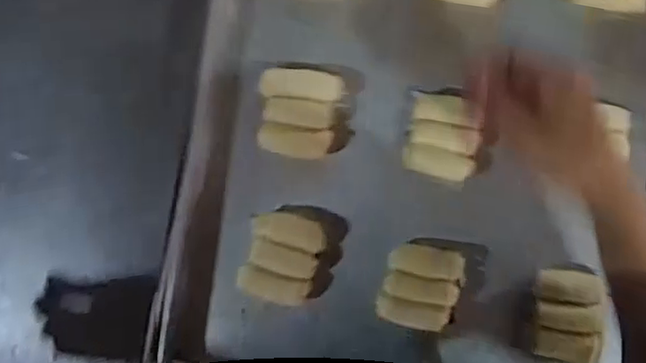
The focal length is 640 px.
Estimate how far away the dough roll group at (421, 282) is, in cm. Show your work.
Opposite edges: (434, 247), (410, 328)
Actual span ≈ 8.0 cm
Span in the image = √((434 - 410)² + (328 - 247)²) = 84 px
Depth = focal length × actual span / span in the image = 640 × 8.0 / 84 = 61.0 cm
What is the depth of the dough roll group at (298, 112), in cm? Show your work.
Opposite edges: (256, 135), (350, 135)
Actual span ≈ 8.9 cm
Span in the image = 350 - 256 = 94 px
Depth = focal length × actual span / span in the image = 640 × 8.9 / 94 = 60.6 cm
